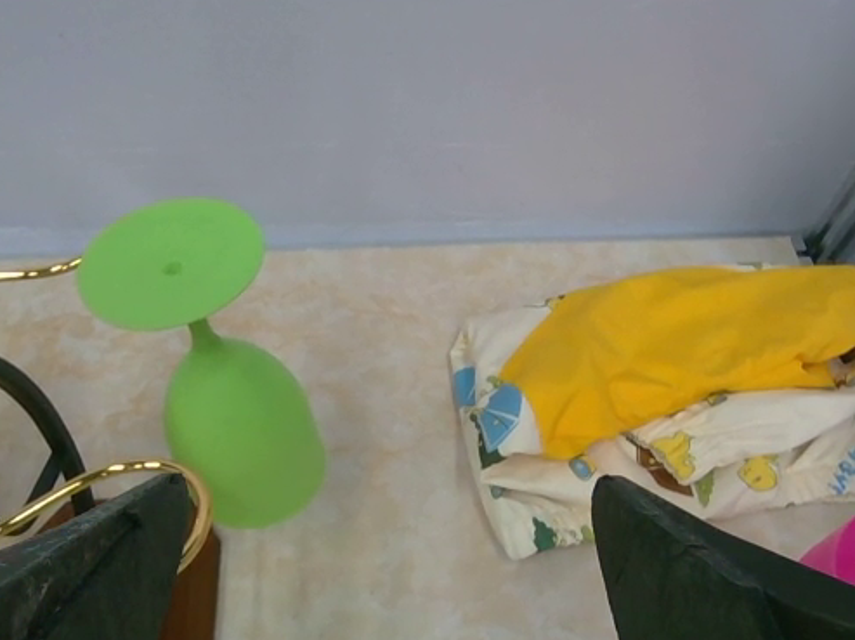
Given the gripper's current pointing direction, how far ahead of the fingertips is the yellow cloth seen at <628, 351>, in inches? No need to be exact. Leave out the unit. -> 10
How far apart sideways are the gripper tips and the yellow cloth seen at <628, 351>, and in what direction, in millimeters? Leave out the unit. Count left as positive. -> -166
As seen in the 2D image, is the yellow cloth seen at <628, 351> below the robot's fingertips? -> no
